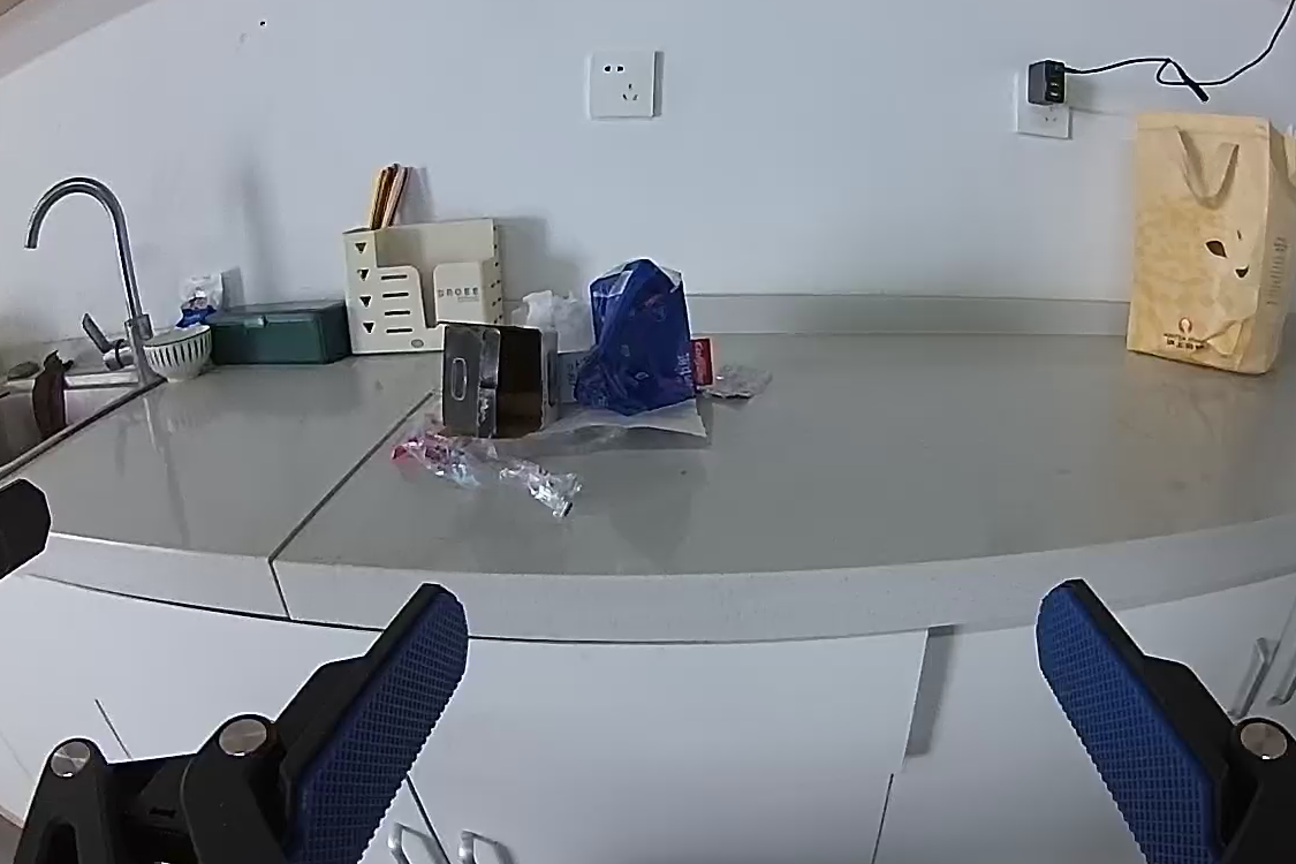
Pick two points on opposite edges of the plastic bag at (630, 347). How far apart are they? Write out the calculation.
Actual size ≈ 12.3 cm
Opposite edges: (623, 266), (636, 412)
Size in pixels = √((636 − 623)² + (412 − 266)²) = 147 px
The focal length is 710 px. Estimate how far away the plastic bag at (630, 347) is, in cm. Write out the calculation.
Depth = focal length × actual size / size in pixels = 710 × 12.3 / 147 = 59.4 cm
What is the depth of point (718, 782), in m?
0.480
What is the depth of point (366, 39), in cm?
79.8
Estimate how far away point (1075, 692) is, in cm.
9.6
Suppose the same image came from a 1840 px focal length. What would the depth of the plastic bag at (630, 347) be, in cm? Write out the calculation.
Depth = focal length × actual size / size in pixels = 1840 × 12.3 / 147 = 154.0 cm
